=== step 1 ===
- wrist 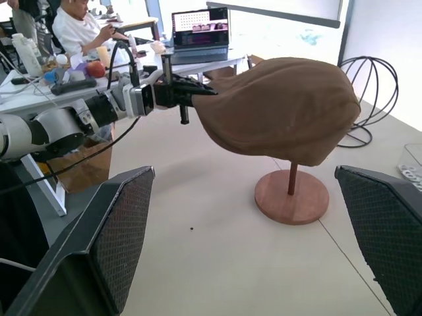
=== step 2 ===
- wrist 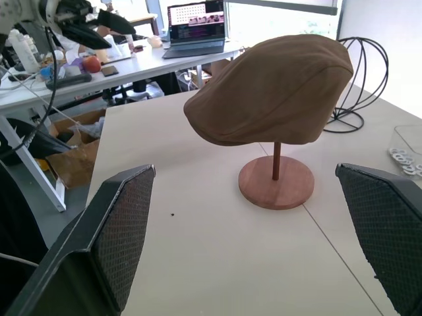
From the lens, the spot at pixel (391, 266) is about 7.3 centimetres away.
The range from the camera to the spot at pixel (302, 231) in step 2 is 41.8 centimetres.
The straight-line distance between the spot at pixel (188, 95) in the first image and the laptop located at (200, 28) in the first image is 114.5 centimetres.
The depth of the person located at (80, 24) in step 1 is 162.7 centimetres.
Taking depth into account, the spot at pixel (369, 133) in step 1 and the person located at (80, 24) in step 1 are 173.7 centimetres apart.
